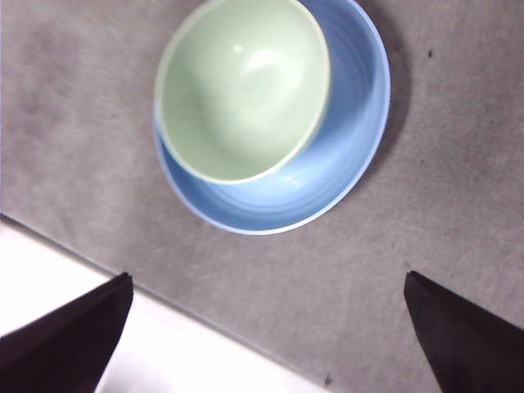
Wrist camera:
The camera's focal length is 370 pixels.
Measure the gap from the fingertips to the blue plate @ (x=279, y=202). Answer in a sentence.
The Euclidean distance from the gripper fingertips to the blue plate @ (x=279, y=202) is 17.2 centimetres.

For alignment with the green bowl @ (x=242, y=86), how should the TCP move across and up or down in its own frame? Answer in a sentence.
Aligning the claw with the green bowl @ (x=242, y=86) in the tool frame takes 2.2 centimetres to the left and 4.5 centimetres up.

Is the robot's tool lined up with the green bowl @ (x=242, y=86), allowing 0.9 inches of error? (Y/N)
N

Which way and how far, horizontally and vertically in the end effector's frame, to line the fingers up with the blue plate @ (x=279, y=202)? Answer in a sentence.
Aligning the claw with the blue plate @ (x=279, y=202) in the gripper frame takes 0.8 centimetres to the right and 3.9 centimetres down.

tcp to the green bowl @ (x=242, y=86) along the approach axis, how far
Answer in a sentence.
To be level with the green bowl @ (x=242, y=86), the gripper must still advance 22.4 centimetres.

